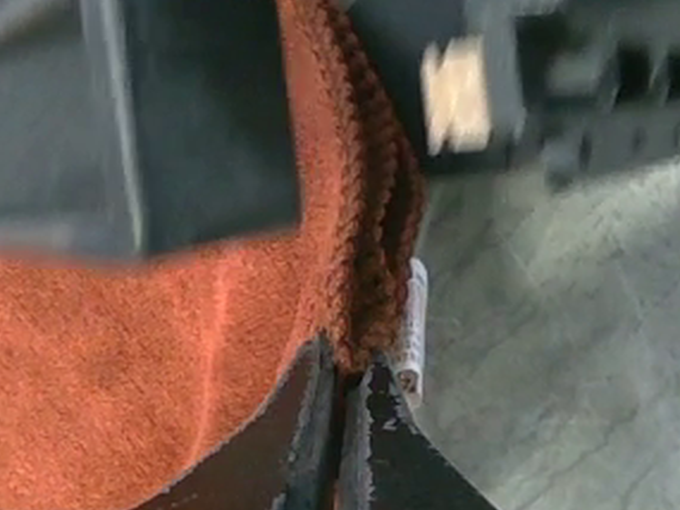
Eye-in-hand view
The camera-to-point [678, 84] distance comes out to 4.7 inches.
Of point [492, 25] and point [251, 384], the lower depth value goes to point [492, 25].
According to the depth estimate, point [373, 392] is 4.8 inches from the camera.
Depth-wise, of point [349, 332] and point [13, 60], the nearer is point [13, 60].
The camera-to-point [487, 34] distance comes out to 3.5 inches.
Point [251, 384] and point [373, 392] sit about 3.2 inches from each other.
